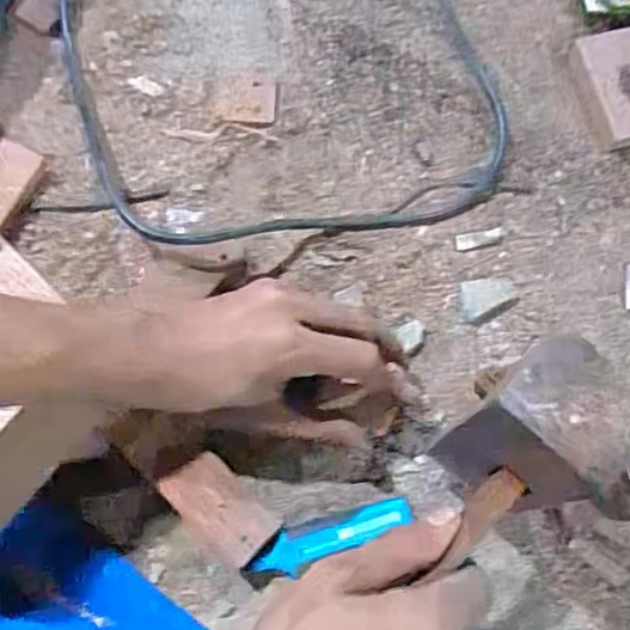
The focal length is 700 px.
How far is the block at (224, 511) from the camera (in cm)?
40.2
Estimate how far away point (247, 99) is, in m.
0.470
